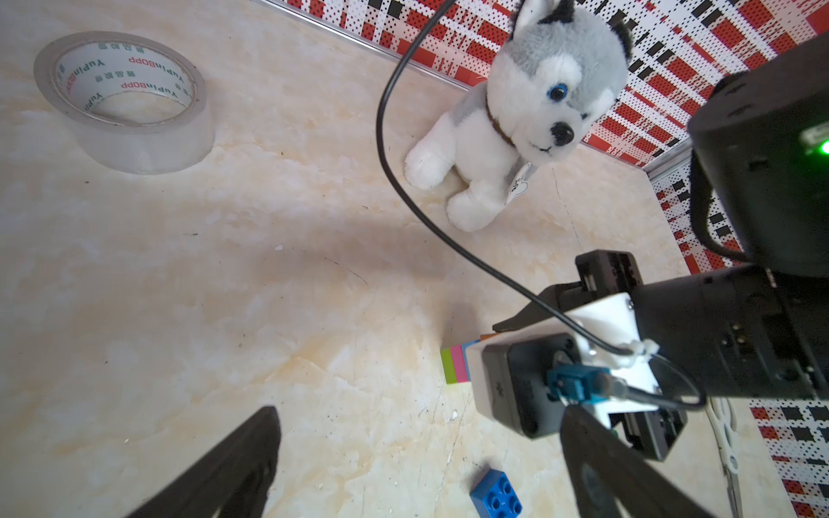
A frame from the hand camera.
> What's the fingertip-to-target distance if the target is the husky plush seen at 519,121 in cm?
Approximately 24.9 cm.
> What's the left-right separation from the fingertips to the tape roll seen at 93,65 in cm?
Maybe 25.6 cm to the left.
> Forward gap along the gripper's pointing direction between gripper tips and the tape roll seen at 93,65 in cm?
20.5 cm.
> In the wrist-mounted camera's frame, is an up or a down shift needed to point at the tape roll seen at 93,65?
Up, in the image.
